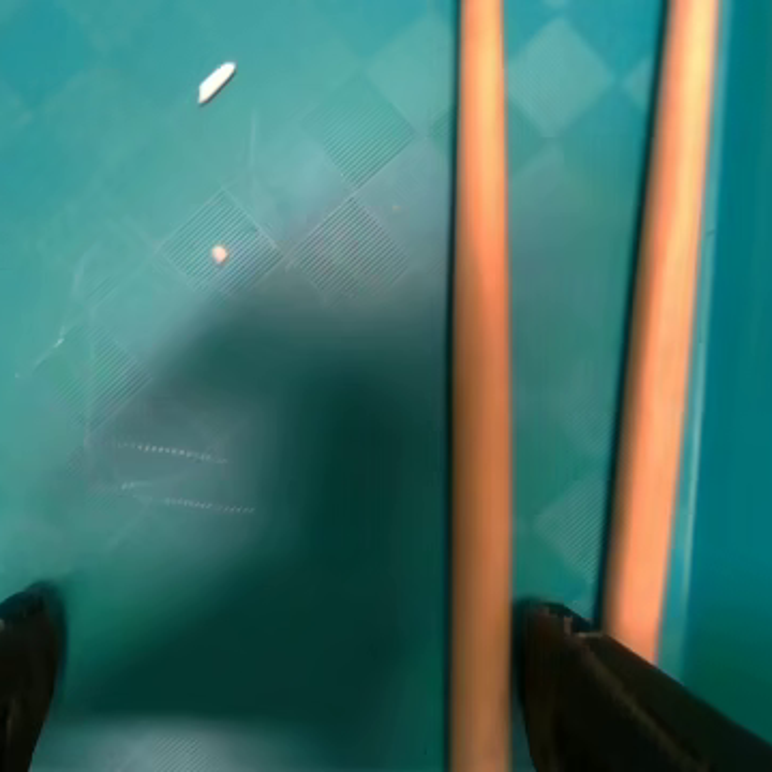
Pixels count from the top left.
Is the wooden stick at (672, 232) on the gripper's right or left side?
The answer is right.
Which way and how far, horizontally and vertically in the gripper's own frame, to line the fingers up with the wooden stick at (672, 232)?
Move the gripper 51 millimetres to the right and 50 millimetres up.
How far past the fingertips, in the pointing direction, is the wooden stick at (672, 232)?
21 millimetres more.
